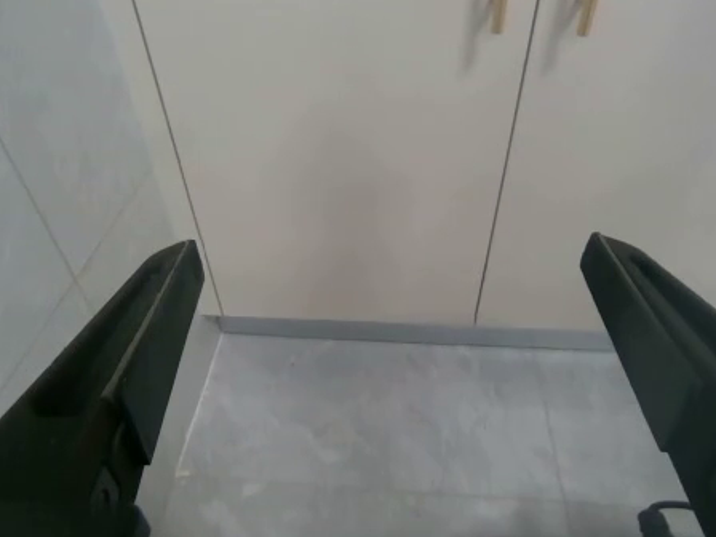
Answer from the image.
**I need to know which of the surface at [315, 414] and the surface at [608, 47] is farther from the camera.**
the surface at [315, 414]

**I need to know which of the surface at [502, 518] and the surface at [103, 285] is farther from the camera.**
the surface at [502, 518]

**I need to know which of the surface at [403, 168] and the surface at [457, 286] is farther from the camera.**
the surface at [457, 286]

**In this picture, how far from the camera is the surface at [419, 48], in centimetres?**
about 51.8 cm

**How far do you reckon the surface at [608, 47] is from the surface at [502, 518], in centimetres?**
about 56.8 cm

**I want to know how far the surface at [315, 414] is from the surface at [403, 168]. In centimetres, please.**
about 39.7 cm

**Taking depth into account, what's the distance between the surface at [419, 48] and the surface at [103, 285], in centimetres?**
about 39.9 cm

